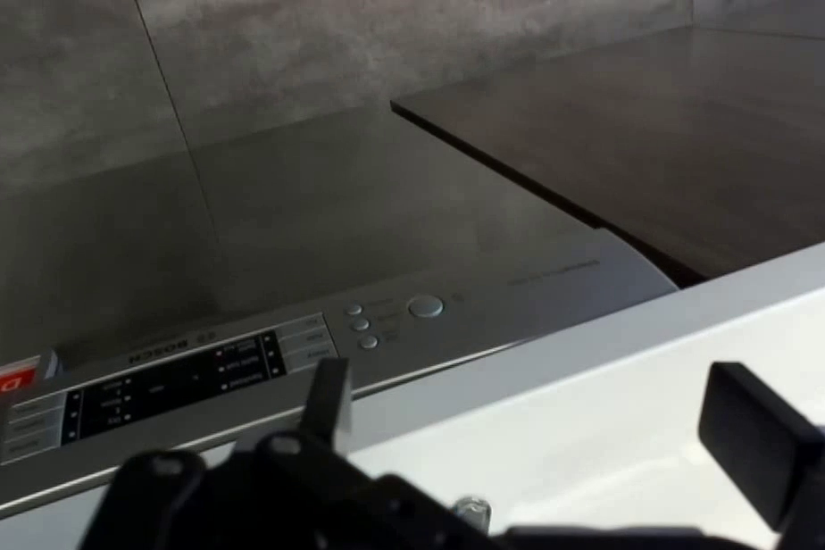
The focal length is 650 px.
If the large round button located at x=425, y=306 got shoved toward the dark display located at x=136, y=395, would it move to the right from the camera's view?
Answer: No.
Should I advise someone starting from the large round button located at x=425, y=306 to search to the left in the image for the dark display located at x=136, y=395?
Answer: Yes.
